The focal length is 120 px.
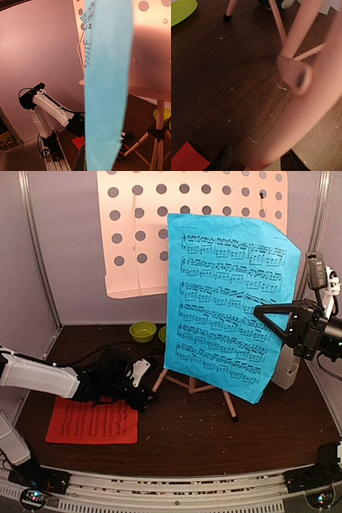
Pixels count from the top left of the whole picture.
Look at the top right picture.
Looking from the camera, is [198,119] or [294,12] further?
[294,12]

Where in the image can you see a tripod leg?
[310, 103]

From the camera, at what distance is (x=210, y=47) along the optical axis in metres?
0.210

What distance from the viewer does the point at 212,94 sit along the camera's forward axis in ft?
0.571

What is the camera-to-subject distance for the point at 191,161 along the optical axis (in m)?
0.128

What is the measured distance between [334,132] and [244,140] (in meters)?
0.155

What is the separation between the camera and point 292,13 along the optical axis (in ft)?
0.981

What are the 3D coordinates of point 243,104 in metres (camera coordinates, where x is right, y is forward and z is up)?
(-0.019, 0.174, -0.028)

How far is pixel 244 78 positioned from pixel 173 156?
167 millimetres

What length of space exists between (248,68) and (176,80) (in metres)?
0.128

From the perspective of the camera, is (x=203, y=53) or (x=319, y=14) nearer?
(x=203, y=53)

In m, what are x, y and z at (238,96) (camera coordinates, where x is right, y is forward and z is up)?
(-0.027, 0.178, -0.017)

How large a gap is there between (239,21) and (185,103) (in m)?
0.208

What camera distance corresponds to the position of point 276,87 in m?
0.191

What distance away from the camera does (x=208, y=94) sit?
0.173 metres

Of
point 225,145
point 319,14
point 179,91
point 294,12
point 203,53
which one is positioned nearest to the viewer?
point 225,145

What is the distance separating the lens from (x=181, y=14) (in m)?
0.245

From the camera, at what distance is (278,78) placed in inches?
7.83
